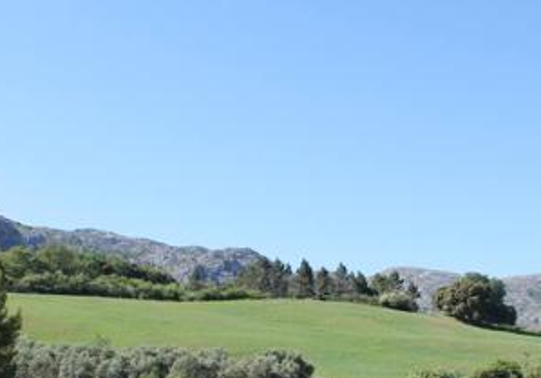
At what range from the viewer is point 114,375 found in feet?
185

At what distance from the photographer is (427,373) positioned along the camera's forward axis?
7062 cm

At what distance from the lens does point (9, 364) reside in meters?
26.7

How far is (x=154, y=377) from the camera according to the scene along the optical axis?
5168cm

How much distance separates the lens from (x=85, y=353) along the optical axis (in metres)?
59.7

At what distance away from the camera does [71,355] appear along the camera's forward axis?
58438mm

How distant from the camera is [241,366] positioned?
63.5 metres

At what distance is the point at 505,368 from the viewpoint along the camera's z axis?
72596 mm

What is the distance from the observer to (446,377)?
2748 inches
